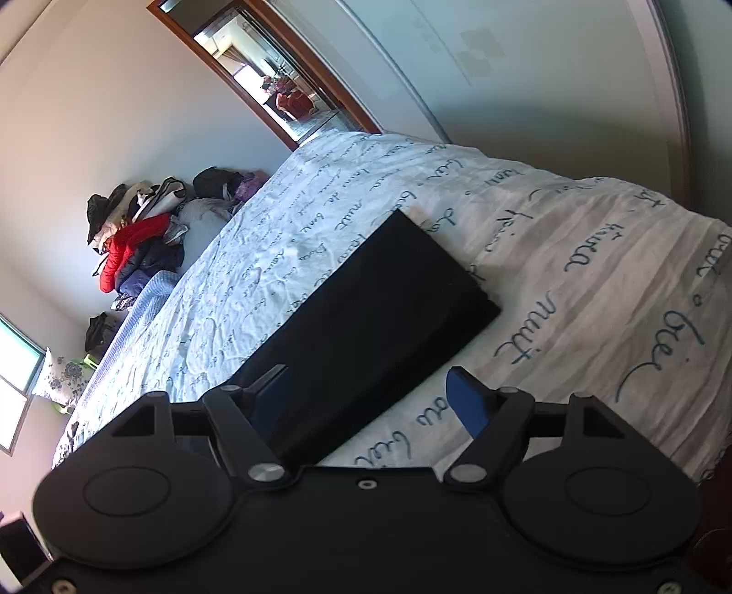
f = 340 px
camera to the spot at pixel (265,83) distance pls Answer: That's 342.1 cm.
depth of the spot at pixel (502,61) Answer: The depth is 45.6 cm.
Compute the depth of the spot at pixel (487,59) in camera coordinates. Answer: I'd say 48.3 cm.
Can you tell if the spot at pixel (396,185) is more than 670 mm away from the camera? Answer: No.
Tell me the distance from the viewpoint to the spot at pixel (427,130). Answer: About 97.6 cm.
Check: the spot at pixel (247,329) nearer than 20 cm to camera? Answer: No.
